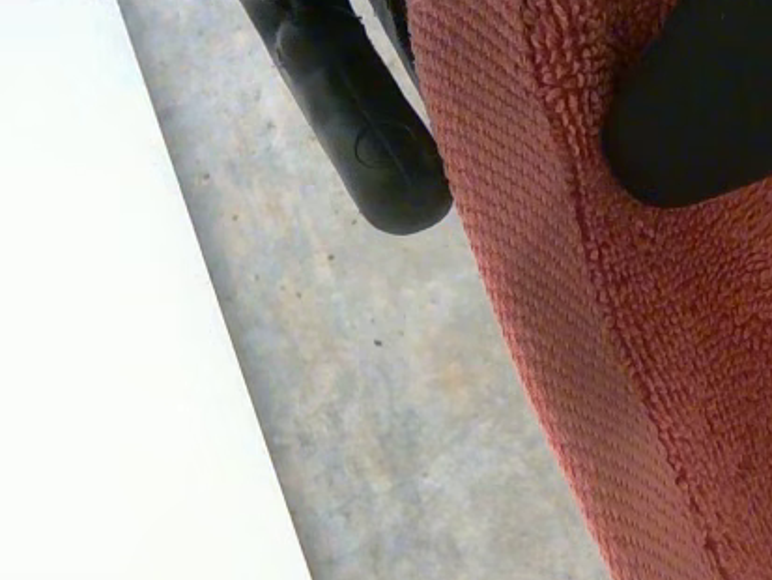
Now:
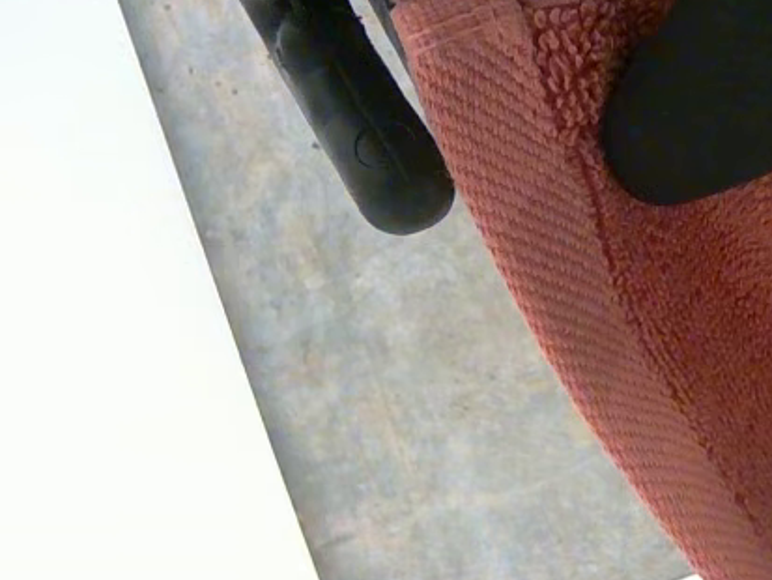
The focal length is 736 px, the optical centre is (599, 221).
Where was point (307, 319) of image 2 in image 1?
[376, 524]
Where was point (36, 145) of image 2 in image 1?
[115, 382]
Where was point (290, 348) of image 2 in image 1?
[359, 558]
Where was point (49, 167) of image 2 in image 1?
[127, 403]
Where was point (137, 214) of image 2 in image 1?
[208, 434]
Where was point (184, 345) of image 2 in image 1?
[254, 570]
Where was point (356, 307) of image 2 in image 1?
[425, 509]
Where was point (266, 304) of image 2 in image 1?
[334, 511]
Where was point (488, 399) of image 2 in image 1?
out of view
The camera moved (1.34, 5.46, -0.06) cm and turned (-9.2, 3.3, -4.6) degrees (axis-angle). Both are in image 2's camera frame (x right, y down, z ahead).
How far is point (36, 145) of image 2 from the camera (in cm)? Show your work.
Match in image 1: (115, 382)
Lens distortion: too large to triangulate
Depth by eye ≈ 48.6 cm
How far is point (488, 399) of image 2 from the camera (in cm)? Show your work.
Match in image 1: out of view, so can't triangulate
Depth by eye ≈ 63.9 cm
